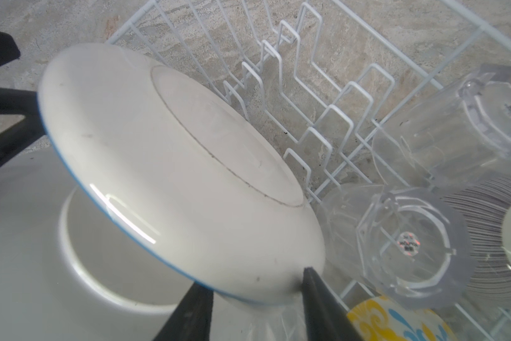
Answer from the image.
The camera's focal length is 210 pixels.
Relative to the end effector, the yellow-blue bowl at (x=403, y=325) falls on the right.
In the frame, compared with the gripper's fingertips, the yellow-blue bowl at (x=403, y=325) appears lower.
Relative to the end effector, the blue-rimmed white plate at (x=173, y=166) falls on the left.
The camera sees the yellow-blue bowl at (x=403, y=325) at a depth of 17.7 centimeters.
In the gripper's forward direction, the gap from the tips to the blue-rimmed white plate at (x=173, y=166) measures 0.8 centimeters.
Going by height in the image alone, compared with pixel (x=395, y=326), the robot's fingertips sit higher.
